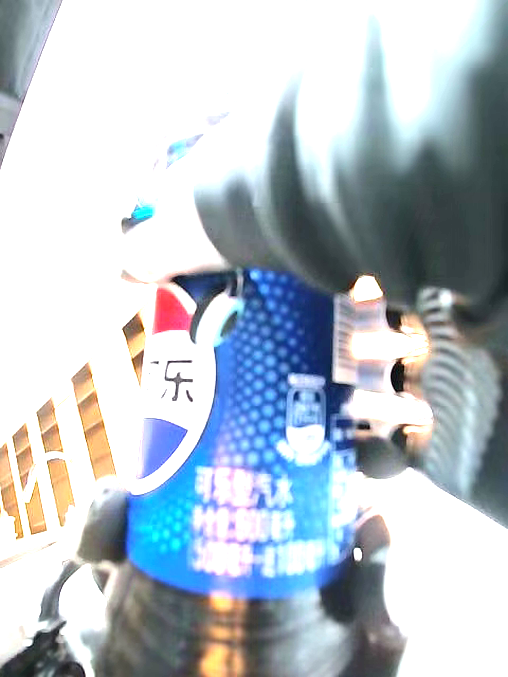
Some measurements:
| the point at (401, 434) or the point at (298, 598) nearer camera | The point at (298, 598) |
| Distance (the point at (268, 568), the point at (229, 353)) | 5cm |
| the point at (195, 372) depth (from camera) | 9cm |
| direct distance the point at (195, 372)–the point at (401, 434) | 7cm |
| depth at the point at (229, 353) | 9cm |
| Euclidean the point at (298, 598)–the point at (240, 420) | 4cm |
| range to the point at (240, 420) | 8cm |
